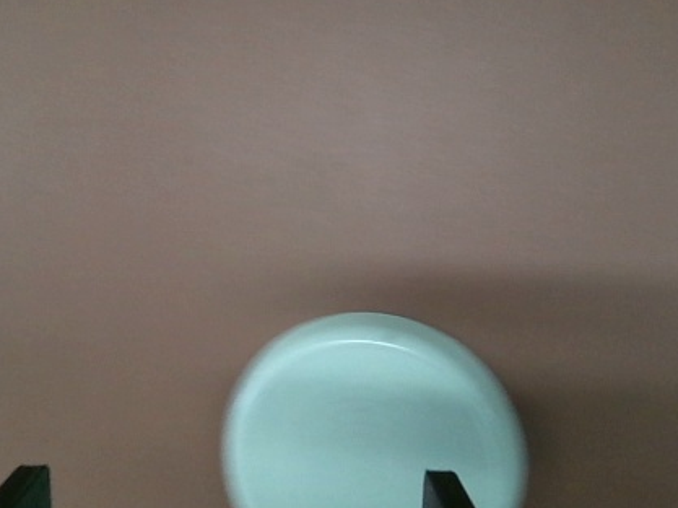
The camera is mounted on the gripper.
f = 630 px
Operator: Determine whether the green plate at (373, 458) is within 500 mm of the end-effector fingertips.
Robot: Yes
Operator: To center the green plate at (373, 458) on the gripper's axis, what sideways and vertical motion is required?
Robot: Right 66 mm; down 83 mm
